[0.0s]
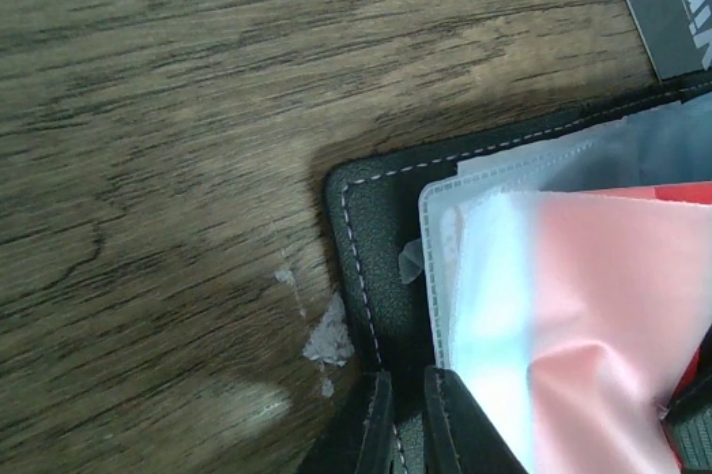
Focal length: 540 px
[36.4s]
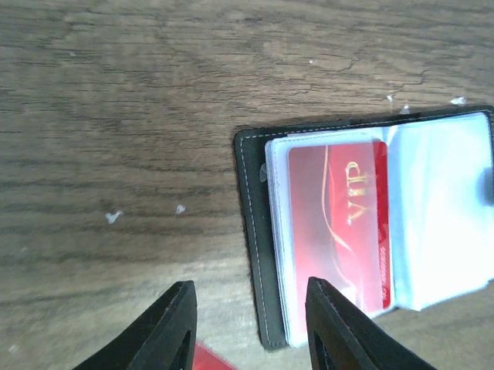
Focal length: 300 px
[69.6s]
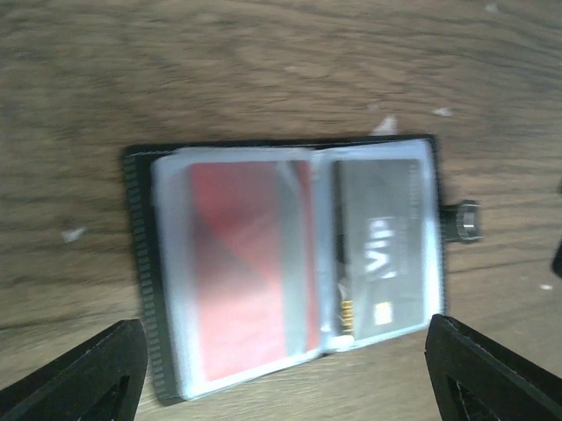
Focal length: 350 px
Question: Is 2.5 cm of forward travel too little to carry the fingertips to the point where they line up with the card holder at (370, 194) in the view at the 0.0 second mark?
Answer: No.

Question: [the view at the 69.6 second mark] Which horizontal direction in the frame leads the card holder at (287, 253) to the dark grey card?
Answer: Right.

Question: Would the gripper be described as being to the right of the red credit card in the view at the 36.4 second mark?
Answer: No.

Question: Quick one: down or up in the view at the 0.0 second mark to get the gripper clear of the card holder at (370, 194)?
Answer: Down.

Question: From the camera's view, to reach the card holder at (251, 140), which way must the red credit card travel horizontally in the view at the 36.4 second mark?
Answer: Left.

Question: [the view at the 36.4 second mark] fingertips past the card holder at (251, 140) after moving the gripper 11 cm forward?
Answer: Yes.

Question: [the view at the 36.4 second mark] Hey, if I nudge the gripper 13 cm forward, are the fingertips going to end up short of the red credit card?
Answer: No.

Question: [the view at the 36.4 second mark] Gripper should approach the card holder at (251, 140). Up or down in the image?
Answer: Up.

